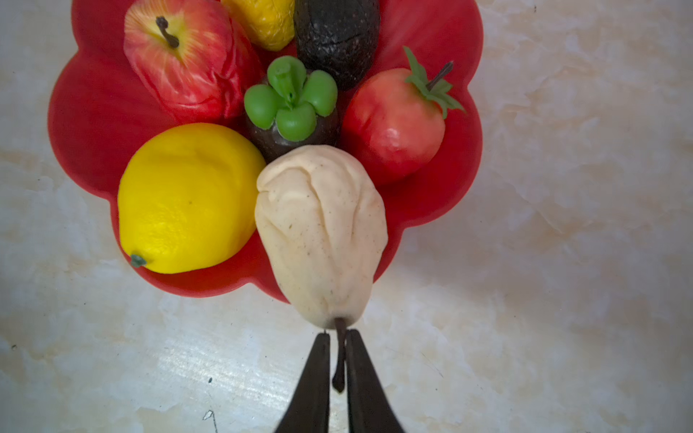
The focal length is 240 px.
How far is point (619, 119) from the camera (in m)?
0.20
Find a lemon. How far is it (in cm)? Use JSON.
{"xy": [186, 191], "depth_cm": 10.8}
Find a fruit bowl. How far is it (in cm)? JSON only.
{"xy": [104, 113], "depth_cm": 14.9}
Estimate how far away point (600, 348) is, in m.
0.18
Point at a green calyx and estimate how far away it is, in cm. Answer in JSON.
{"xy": [299, 96], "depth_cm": 13.0}
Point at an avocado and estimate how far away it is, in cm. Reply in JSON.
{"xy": [338, 26], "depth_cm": 14.2}
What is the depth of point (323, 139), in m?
0.14
